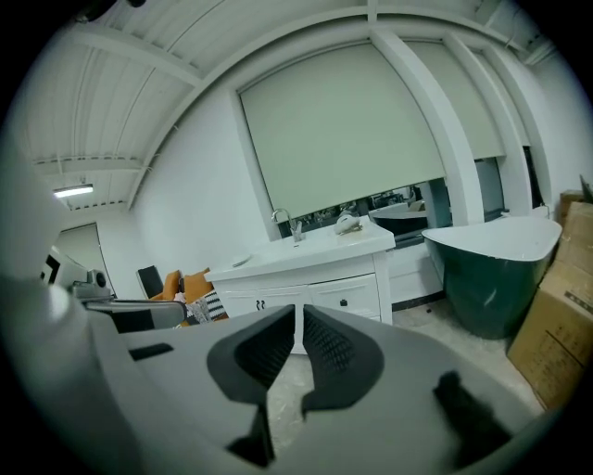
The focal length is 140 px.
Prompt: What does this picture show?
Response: A fisheye view past a gripper's dark jaws shows a white-walled room with a white sink cabinet, a green and white bathtub, cardboard boxes and large windows with pale blinds.

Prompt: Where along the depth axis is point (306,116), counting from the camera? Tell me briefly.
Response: Depth: 1.028 m.

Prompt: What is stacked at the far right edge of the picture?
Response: Cardboard boxes

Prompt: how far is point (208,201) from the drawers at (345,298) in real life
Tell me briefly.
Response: Straight line: 1.503 m.

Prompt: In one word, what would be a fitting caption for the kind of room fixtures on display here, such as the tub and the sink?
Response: Bathroom

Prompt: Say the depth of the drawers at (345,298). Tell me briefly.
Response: Estimated at 0.565 m.

